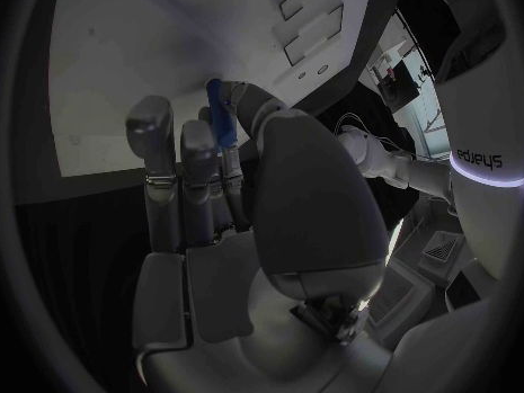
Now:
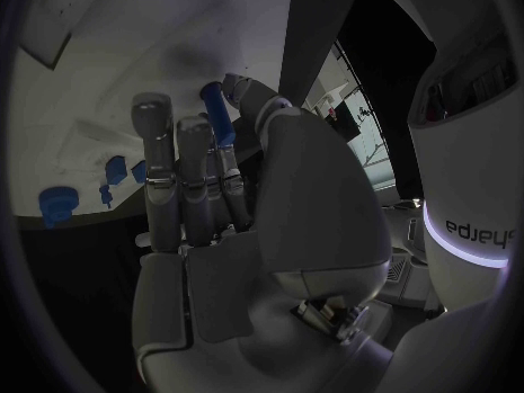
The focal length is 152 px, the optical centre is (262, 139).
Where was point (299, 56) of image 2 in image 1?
[363, 42]
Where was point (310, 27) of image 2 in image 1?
[370, 28]
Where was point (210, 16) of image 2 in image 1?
[332, 40]
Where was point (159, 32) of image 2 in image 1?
[316, 49]
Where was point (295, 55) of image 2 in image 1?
[361, 42]
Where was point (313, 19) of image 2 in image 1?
[372, 24]
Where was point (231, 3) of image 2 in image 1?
[340, 34]
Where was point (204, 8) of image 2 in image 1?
[332, 39]
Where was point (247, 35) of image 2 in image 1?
[342, 42]
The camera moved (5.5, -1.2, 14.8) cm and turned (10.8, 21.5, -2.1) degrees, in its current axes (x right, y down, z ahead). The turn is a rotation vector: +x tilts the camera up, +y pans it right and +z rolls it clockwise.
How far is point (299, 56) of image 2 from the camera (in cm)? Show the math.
Same point in image 1: (363, 42)
Lens distortion: too large to triangulate
Depth by eye ≈ 18.5 cm
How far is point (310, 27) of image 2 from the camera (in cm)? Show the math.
Same point in image 1: (370, 28)
Lens distortion: too large to triangulate
Depth by eye ≈ 14.3 cm
